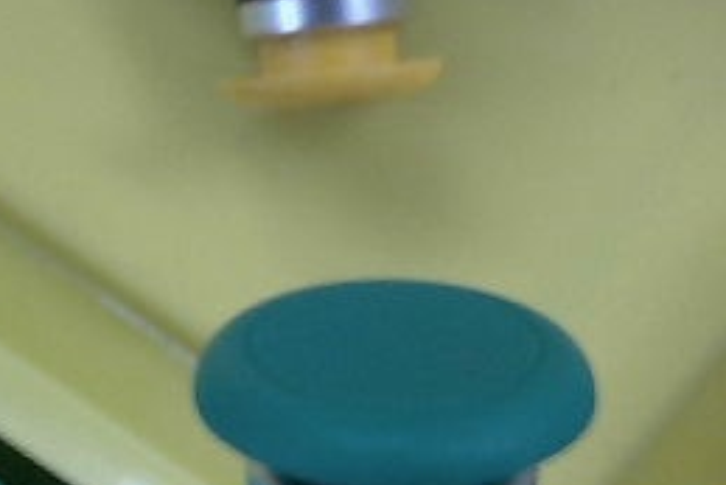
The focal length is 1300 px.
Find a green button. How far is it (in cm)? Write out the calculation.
Pixel: (377, 388)
Edge pixels: (197, 391), (592, 391)
Apparent size = 592 − 197 = 395 px
True size ≈ 4.0 cm
Distance = focal length × true size / apparent size = 1300 × 4.0 / 395 = 13.2 cm
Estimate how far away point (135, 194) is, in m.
0.249
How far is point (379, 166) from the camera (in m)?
0.248
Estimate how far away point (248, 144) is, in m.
0.247
